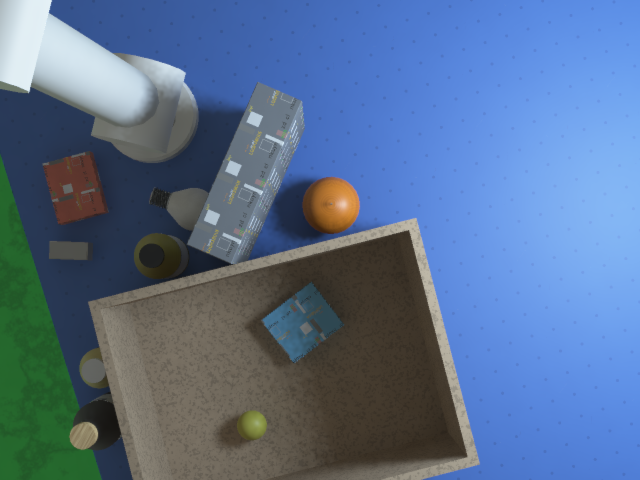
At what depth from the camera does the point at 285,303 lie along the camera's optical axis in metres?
1.631

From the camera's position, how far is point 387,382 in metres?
1.657

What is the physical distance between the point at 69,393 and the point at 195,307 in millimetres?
1013

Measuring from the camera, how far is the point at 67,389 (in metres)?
2.578

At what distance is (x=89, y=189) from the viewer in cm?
163.7

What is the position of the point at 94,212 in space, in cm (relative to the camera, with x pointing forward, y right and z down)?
(163.7, -30.2, -3.7)

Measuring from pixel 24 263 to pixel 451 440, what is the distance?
1294 mm

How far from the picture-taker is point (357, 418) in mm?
1656

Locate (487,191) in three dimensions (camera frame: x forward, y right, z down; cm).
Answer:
(166.6, 22.8, -6.6)

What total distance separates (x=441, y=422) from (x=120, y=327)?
45.2 cm

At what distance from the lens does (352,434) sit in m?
1.656

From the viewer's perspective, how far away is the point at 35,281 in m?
2.583

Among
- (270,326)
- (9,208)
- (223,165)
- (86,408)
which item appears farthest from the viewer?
(9,208)

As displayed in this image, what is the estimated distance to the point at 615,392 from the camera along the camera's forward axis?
65.37 inches

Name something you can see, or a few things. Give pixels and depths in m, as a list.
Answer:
- box [249, 176]: 1.385 m

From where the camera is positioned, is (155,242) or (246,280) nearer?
(155,242)

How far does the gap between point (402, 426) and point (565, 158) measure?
1.401 ft

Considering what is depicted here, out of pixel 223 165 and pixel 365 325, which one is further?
pixel 365 325
